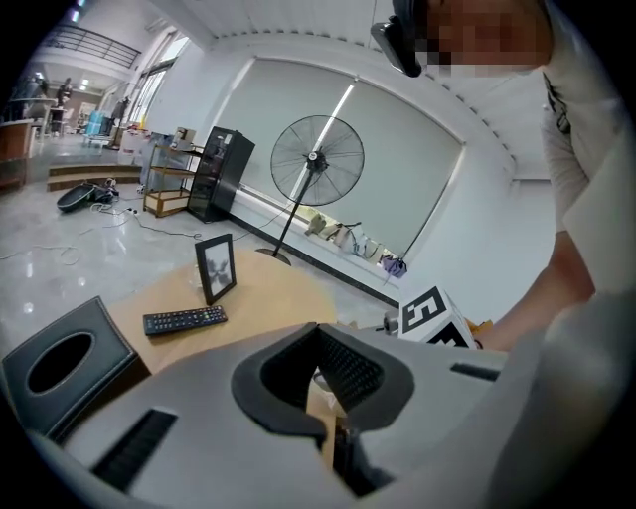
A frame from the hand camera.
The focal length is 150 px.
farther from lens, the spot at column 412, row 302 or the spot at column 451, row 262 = The spot at column 451, row 262
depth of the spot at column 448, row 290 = 6 feet
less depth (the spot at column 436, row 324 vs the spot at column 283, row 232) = The spot at column 436, row 324
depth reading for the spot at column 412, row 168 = 5 feet
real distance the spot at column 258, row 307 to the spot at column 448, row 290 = 8 feet
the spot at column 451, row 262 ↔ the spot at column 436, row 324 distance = 8 feet
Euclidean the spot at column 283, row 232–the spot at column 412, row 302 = 5 feet
